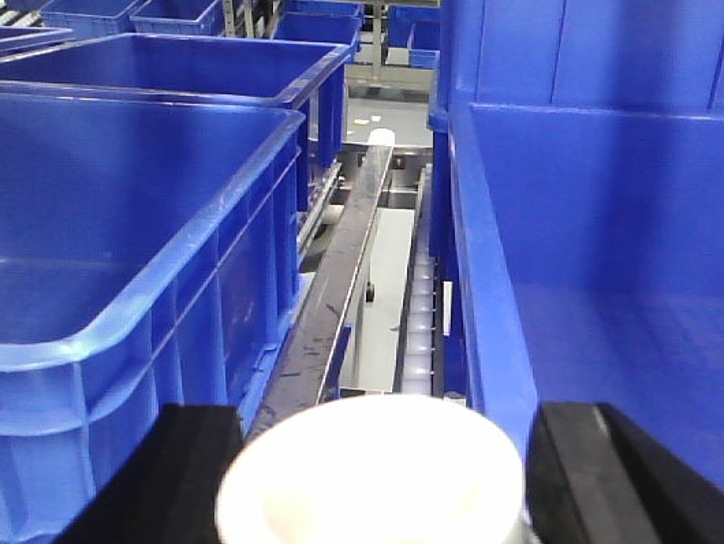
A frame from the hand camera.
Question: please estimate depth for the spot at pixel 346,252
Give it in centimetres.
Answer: 66.8 centimetres

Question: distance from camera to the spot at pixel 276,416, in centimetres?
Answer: 43.4 centimetres

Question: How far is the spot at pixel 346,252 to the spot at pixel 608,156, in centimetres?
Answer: 25.7 centimetres

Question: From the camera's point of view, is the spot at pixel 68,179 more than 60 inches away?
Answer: no

